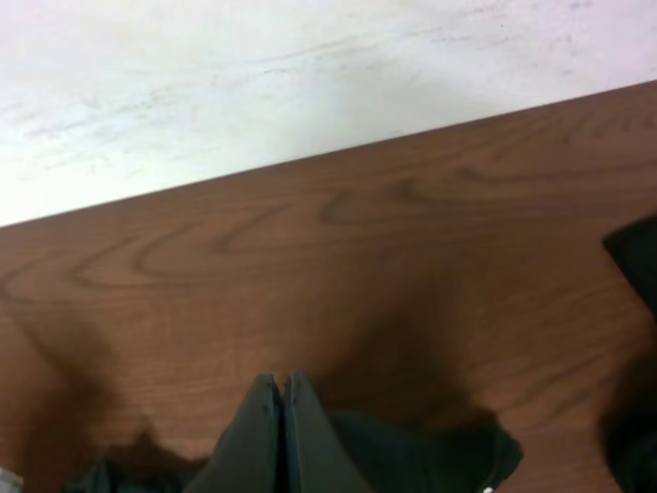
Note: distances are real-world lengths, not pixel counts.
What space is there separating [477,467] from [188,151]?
44.5cm

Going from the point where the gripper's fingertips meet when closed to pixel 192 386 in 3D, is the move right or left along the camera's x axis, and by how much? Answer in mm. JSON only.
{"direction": "left", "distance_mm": 133}

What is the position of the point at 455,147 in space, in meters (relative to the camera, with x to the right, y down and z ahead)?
(0.150, -0.119, 0.549)

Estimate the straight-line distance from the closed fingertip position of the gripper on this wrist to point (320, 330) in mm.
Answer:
374

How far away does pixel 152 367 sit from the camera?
1.540 feet

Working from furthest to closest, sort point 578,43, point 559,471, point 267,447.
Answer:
point 578,43, point 559,471, point 267,447

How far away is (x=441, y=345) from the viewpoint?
44.3cm

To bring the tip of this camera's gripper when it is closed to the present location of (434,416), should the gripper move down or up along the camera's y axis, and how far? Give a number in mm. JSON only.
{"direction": "down", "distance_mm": 120}

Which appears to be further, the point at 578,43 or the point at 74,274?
the point at 74,274

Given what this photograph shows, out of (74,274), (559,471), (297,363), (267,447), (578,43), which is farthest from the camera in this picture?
(74,274)

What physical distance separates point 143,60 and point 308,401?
433 millimetres

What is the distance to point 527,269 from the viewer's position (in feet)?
1.536

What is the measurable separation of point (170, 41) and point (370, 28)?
0.625 ft

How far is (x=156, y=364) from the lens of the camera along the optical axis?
1.540 feet

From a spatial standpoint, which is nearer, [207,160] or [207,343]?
[207,343]

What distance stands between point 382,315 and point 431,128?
0.814ft

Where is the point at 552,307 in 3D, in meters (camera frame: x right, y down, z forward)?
(0.212, 0.058, 0.447)

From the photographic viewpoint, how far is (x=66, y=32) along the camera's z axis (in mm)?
375

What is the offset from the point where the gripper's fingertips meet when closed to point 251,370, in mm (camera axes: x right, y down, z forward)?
(-70, 94, 360)

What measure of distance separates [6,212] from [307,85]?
45.5 centimetres

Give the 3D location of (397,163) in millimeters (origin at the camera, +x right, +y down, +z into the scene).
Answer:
(82, -100, 550)

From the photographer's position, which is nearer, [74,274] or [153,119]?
[153,119]

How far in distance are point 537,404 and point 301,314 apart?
0.231 metres

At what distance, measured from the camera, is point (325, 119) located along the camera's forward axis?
521 millimetres

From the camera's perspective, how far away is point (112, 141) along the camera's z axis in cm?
49.5

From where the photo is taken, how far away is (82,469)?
428 millimetres

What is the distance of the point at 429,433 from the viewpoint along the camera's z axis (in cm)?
40.8
